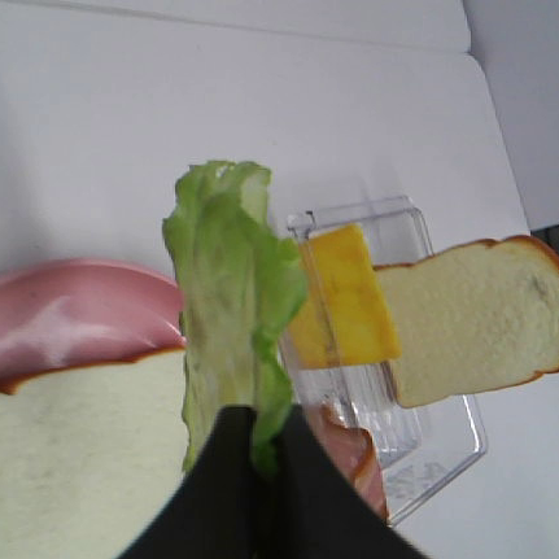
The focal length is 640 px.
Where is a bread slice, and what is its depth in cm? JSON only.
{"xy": [485, 311], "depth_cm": 43.6}
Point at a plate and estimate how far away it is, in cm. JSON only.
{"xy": [68, 311], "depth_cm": 31.6}
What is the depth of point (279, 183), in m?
0.455
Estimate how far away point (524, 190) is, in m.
0.714
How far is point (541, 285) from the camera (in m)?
0.420
